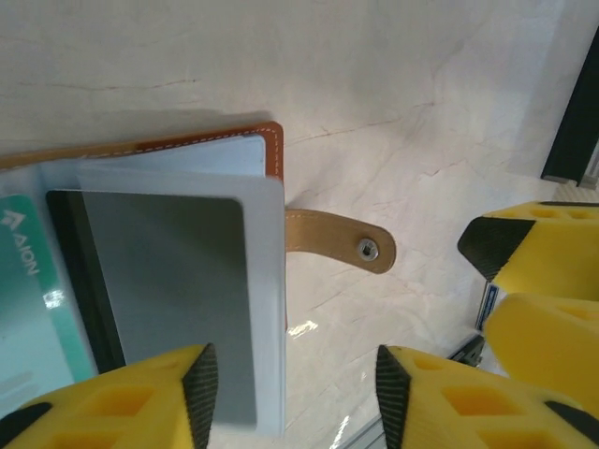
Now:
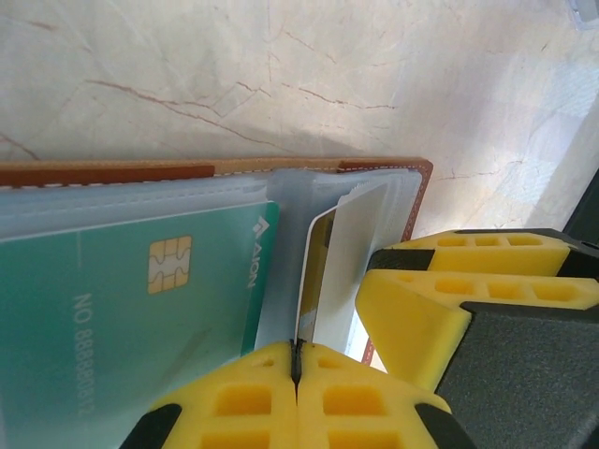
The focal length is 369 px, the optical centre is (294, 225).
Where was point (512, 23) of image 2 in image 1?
out of view
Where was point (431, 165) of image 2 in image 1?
[280, 126]
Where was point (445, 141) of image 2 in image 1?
[293, 100]
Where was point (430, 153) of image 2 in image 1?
[278, 114]
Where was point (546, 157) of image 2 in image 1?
[472, 93]
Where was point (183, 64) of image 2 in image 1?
out of view
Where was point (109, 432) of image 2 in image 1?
out of view
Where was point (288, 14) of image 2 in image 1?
out of view
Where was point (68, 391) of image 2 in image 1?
out of view
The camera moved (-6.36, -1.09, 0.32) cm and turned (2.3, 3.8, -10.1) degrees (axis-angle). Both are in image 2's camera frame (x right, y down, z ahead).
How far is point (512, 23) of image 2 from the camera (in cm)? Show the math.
Same point in image 1: out of view, so can't triangulate
Depth ~ 14.6 cm
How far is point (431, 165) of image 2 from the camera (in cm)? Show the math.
Same point in image 1: (280, 126)
Lens distortion: small
With the camera's turn undone = (280, 126) rotated by (-2.3, -3.8, 10.1) degrees = (272, 138)
Disparity in x = 272 - 431 = -159 px
Pixels from centre = 272 - 294 = -22 px
Depth = (focal length * move right - pixels from centre * move ahead) / disparity = (369 * (-6.36) - (-22) * 0.32) / (-159) = (-2346.84 - (-7.04)) / (-159) = -2339.8 / (-159) = 14.7 cm
